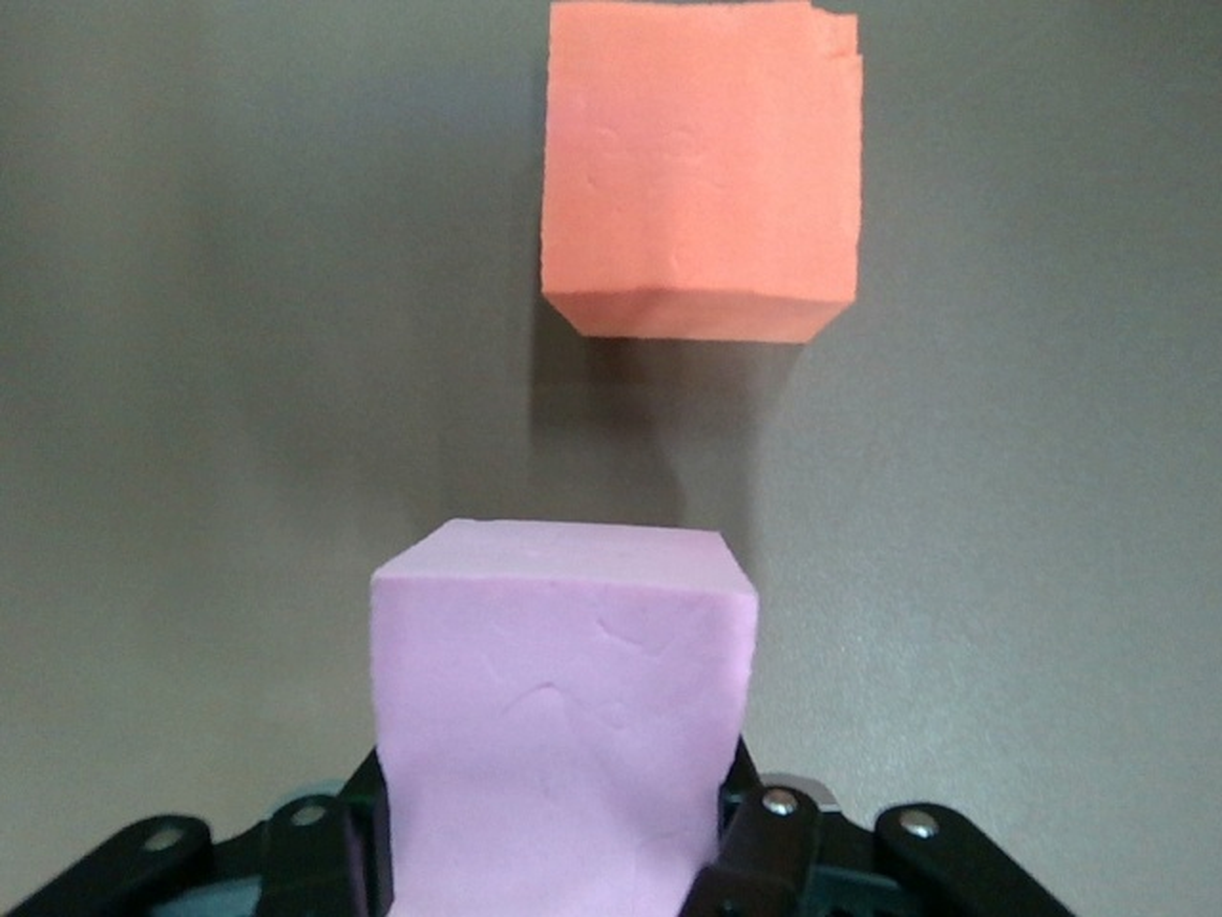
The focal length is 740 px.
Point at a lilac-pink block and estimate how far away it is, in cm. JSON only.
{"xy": [562, 663], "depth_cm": 11.2}
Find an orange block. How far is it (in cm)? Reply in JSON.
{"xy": [701, 170], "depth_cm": 14.5}
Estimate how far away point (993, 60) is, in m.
0.19
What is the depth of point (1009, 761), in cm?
19.5
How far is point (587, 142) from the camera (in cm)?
14.7
